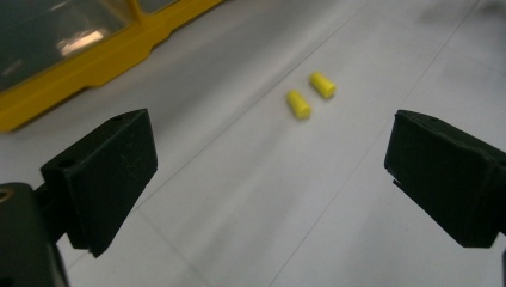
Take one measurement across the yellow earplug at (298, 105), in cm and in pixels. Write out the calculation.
Real size ≈ 2.5 cm
Opposite edges: (288, 93), (307, 116)
Apparent size = √((307 - 288)² + (116 - 93)²) = 30 px
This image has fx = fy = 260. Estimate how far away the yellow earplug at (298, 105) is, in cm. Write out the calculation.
Depth = focal length · real size / apparent size = 260 · 2.5 / 30 = 21.7 cm
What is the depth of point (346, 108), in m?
0.216
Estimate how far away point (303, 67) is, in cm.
23.6
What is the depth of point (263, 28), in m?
0.261
